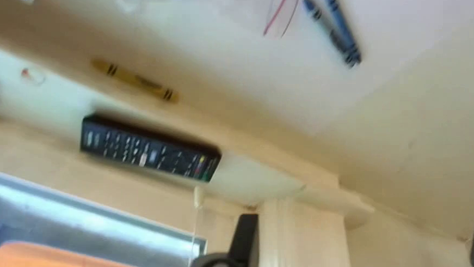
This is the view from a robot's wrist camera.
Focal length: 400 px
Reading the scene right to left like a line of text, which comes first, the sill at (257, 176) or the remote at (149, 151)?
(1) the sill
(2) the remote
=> 1
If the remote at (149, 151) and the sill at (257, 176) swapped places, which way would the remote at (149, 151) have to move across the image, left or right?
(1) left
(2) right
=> 2
